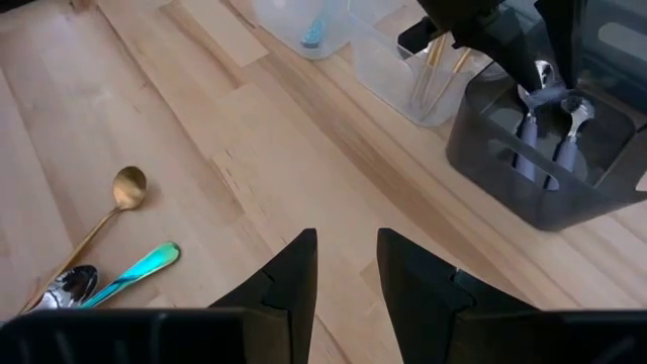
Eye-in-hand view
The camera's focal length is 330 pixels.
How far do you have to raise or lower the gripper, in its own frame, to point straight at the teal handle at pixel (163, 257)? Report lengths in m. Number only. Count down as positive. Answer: 0.097
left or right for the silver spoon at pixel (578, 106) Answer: right
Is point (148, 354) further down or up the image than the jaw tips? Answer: down
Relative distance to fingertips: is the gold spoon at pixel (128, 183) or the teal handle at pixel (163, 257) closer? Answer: teal handle
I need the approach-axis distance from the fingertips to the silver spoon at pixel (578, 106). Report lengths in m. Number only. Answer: 0.242
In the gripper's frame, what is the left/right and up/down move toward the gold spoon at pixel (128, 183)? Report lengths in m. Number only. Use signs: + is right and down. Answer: [-0.186, 0.048]
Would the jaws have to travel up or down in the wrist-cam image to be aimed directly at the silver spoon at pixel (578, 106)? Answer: up
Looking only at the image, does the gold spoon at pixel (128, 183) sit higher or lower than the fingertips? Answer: higher
